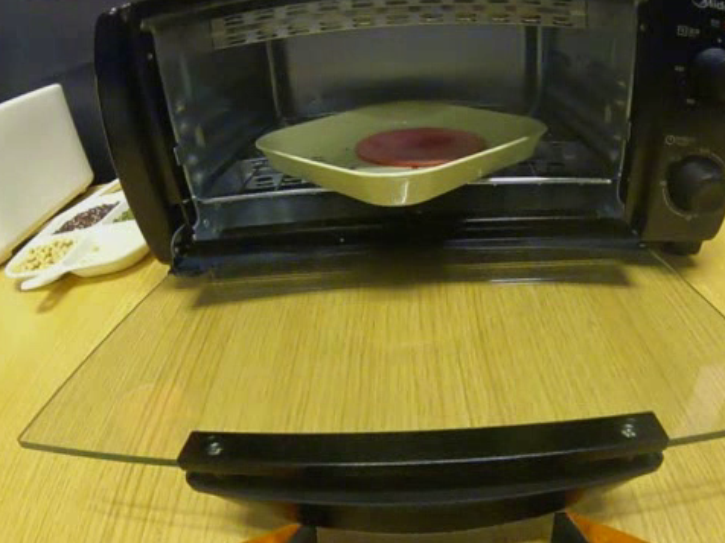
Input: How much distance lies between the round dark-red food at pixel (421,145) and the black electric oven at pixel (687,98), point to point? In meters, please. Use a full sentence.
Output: In the real scene, the round dark-red food at pixel (421,145) and the black electric oven at pixel (687,98) are separated by 0.150 m, point to point.
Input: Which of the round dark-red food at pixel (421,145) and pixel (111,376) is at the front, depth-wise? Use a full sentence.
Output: The round dark-red food at pixel (421,145) and pixel (111,376) differ in depth, and the closer of them is pixel (111,376).
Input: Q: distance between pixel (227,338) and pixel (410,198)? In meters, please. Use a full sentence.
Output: The straight-line distance between pixel (227,338) and pixel (410,198) is 0.116 m.
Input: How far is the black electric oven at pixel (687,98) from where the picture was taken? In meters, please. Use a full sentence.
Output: Seen from the camera, the black electric oven at pixel (687,98) lies at a depth of 0.178 m.
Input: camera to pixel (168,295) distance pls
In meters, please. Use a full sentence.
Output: The range from the camera to pixel (168,295) is 0.279 m.
